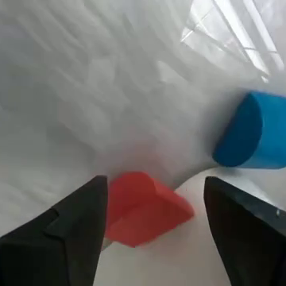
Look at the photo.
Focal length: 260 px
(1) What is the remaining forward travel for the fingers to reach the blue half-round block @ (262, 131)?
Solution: 0.011m
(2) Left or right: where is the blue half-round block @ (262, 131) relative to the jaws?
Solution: right
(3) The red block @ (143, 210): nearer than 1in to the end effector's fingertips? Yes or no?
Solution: yes
